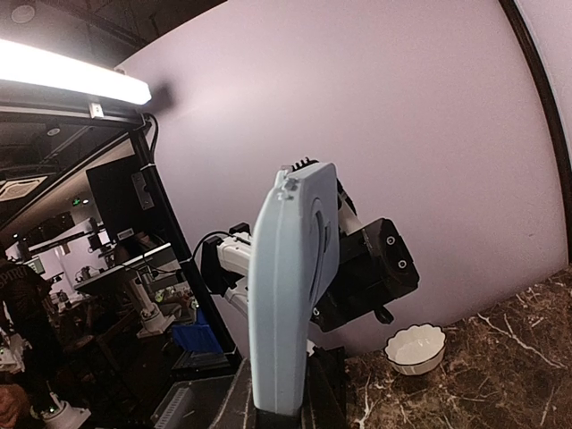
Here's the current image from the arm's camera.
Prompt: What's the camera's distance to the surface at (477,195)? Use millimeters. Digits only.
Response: 620

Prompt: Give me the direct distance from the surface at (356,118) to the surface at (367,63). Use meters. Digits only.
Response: 0.131

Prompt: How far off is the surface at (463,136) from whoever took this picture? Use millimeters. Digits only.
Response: 602

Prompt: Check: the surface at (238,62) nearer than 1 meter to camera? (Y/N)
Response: Y

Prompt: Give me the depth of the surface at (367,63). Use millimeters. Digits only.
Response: 604

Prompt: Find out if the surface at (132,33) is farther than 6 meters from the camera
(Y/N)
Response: N

